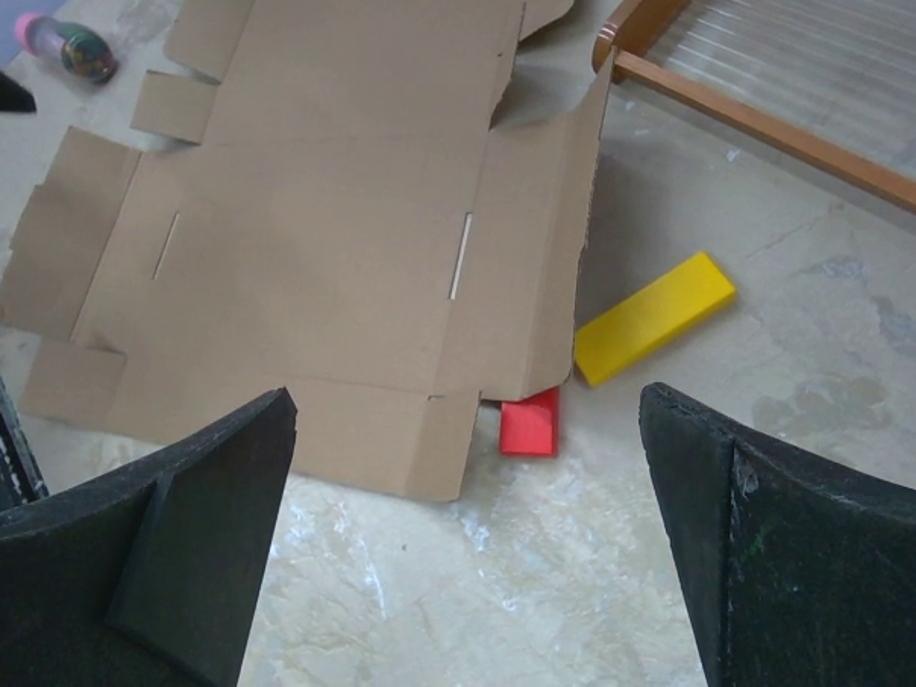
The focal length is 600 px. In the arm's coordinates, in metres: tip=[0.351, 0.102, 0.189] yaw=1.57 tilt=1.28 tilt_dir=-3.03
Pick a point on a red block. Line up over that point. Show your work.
Red block: pixel (530, 422)
Spot straight below the gripper: (579, 479)
Gap right in the image ≈ -0.021 m
Gap up in the image ≈ 0.028 m
Image right, in the arm's axes = (cos(yaw), sin(yaw)) = (cos(1.57), sin(1.57)) = (0.001, 1.000)
Image up, in the arm's axes = (-sin(yaw), cos(yaw)) = (-1.000, 0.001)
Move = gap right × image right + gap up × image up = -0.021 × (0.001, 1.000) + 0.028 × (-1.000, 0.001) = (-0.028, -0.021) m
Target = tip + move = (0.351, 0.102) + (-0.028, -0.021) = (0.323, 0.081) m
Distance to move = √((-0.028)² + (-0.021)²) = 0.035 m
Lined up before moving (within 0.02 m)? 0.035 ≥ 0.02, so no
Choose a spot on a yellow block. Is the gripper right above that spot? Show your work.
Yellow block: pixel (693, 288)
Spot straight below the gripper: (579, 479)
Gap right in the image ≈ 0.067 m
Gap up in the image ≈ 0.090 m
Image right, in the arm's axes = (cos(yaw), sin(yaw)) = (cos(1.57), sin(1.57)) = (0.001, 1.000)
Image up, in the arm's axes = (-sin(yaw), cos(yaw)) = (-1.000, 0.001)
Move = gap right × image right + gap up × image up = 0.067 × (0.001, 1.000) + 0.090 × (-1.000, 0.001) = (-0.090, 0.067) m
Target = tip + move = (0.351, 0.102) + (-0.090, 0.067) = (0.261, 0.169) m
Distance to move = √((-0.090)² + 0.067²) = 0.112 m
Lined up (within 0.02 m)? 0.112 ≥ 0.02, so no
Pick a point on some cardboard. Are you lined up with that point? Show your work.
Cardboard: pixel (360, 247)
Spot straight below the gripper: (579, 479)
Gap right in the image ≈ -0.137 m
Gap up in the image ≈ 0.158 m
Image right, in the arm's axes = (cos(yaw), sin(yaw)) = (cos(1.57), sin(1.57)) = (0.001, 1.000)
Image up, in the arm's axes = (-sin(yaw), cos(yaw)) = (-1.000, 0.001)
Move = gap right × image right + gap up × image up = -0.137 × (0.001, 1.000) + 0.158 × (-1.000, 0.001) = (-0.158, -0.137) m
Target = tip + move = (0.351, 0.102) + (-0.158, -0.137) = (0.193, -0.035) m
Distance to move = √((-0.158)² + (-0.137)²) = 0.209 m
Lined up (within 0.02 m)? 0.209 ≥ 0.02, so no
